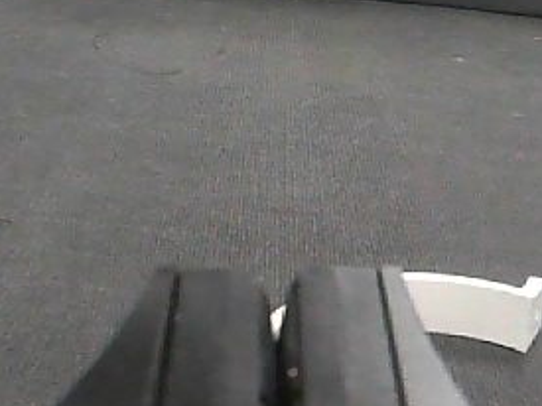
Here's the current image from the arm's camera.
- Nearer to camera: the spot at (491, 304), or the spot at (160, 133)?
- the spot at (491, 304)
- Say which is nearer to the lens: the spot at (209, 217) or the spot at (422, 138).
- the spot at (209, 217)
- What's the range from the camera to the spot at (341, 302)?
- 10.3 cm
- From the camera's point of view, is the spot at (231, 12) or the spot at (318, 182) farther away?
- the spot at (231, 12)
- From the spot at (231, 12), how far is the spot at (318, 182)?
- 33.5 cm
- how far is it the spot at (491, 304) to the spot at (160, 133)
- 24.5 cm
